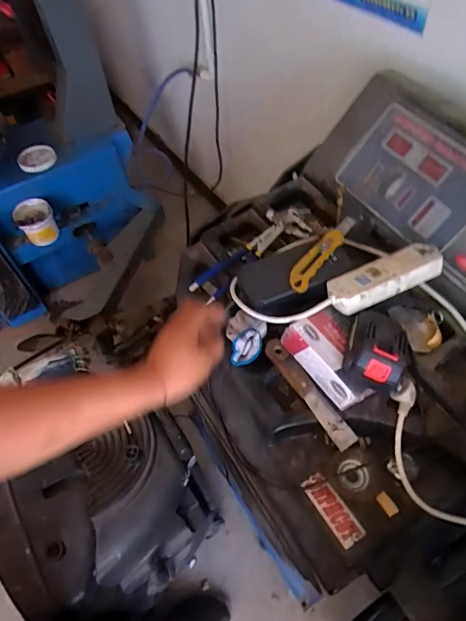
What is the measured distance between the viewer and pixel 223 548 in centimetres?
122.7

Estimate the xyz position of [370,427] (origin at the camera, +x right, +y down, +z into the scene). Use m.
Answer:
(0.217, 0.185, 0.672)

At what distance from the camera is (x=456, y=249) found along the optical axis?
0.66 m

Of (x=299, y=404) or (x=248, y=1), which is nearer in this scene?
(x=299, y=404)

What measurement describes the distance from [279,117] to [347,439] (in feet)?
4.15

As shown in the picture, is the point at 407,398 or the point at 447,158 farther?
the point at 447,158

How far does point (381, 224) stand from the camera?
734 millimetres

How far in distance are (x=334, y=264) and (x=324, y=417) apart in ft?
0.77

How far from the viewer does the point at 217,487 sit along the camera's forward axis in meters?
1.31

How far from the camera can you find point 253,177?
5.526ft

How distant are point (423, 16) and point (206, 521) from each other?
1.21 metres

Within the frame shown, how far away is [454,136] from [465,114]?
33 millimetres

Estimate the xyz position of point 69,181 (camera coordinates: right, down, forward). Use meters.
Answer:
(-0.613, -0.484, 1.599)

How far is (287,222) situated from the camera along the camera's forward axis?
77.0cm

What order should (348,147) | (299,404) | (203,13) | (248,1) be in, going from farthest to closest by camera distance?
(203,13) > (248,1) > (348,147) > (299,404)

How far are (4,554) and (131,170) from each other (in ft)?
4.47

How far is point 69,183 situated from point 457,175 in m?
1.37

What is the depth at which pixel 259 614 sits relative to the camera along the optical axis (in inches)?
44.66

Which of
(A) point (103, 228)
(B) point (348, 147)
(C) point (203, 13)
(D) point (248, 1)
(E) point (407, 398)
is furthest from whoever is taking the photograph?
(A) point (103, 228)

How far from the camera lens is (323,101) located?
1.44 metres

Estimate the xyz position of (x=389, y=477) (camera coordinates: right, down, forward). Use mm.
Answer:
(223, 238, 607)

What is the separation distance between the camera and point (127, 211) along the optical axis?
1.57 m

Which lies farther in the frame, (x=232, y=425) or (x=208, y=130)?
(x=208, y=130)
